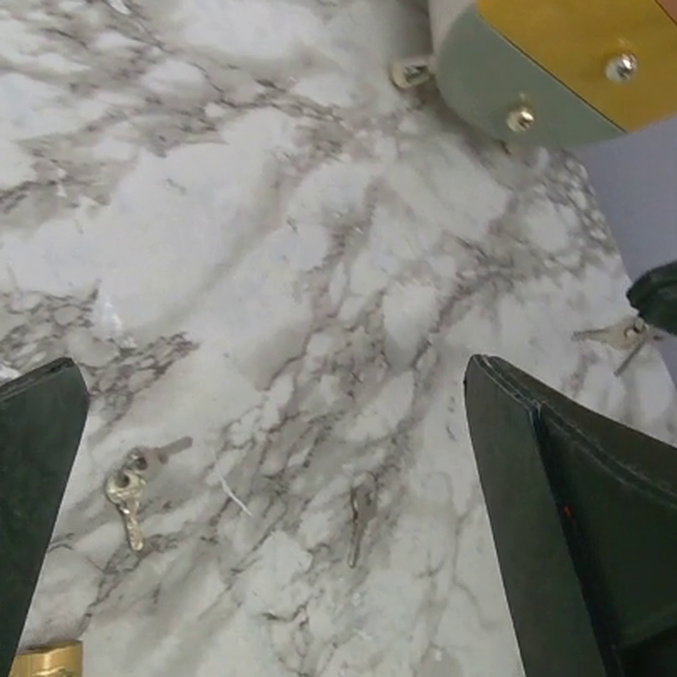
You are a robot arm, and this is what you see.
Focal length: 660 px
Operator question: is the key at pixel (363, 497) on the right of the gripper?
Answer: Yes.
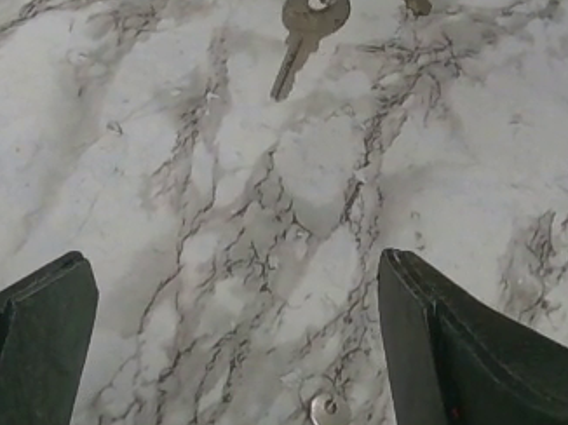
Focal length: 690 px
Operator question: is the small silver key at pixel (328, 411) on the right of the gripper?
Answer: Yes.
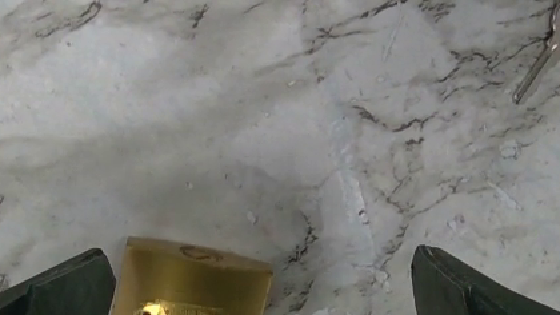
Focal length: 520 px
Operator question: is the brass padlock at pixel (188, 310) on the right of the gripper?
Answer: No.
